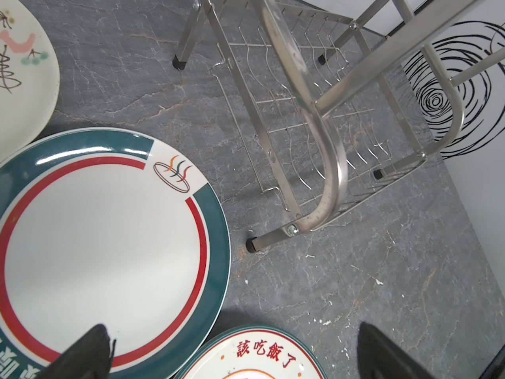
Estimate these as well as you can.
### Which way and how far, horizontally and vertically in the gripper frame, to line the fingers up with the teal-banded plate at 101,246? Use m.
0.111 m to the left / 0.057 m down.

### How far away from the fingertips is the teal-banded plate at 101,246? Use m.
Approximately 0.172 m.

